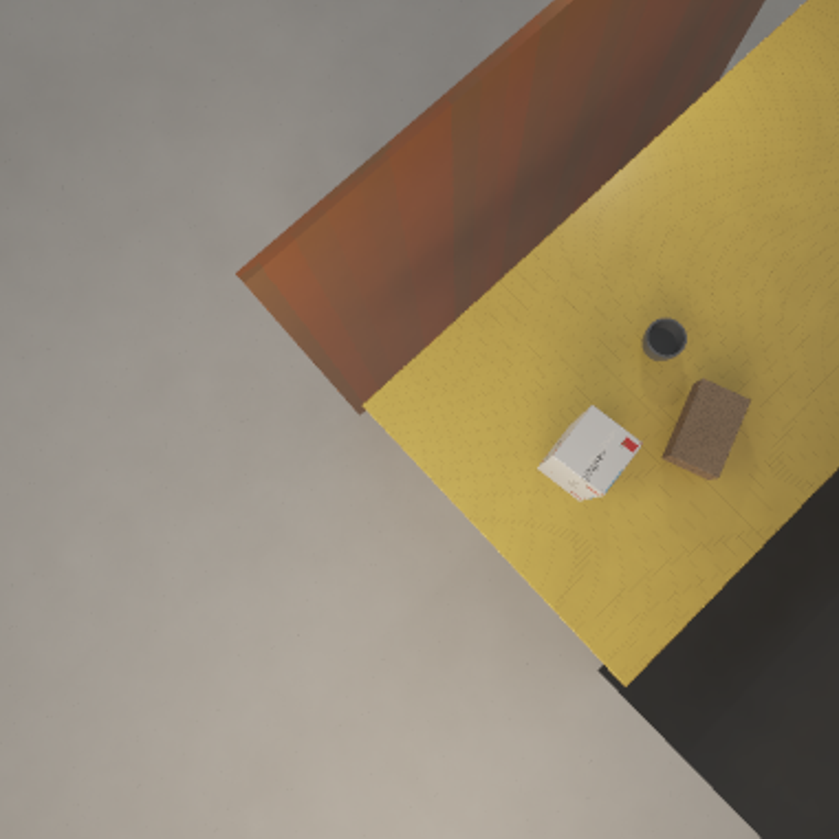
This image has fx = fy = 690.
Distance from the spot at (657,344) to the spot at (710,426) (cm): 18 cm
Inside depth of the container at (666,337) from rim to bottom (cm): 4 cm
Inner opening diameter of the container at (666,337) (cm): 6 cm
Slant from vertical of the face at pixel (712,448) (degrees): 90 deg
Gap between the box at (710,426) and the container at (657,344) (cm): 6 cm
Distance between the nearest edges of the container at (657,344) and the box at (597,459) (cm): 19 cm
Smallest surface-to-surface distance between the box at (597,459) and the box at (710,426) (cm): 9 cm
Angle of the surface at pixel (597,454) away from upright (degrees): 90 deg
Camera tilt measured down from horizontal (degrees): 80 deg
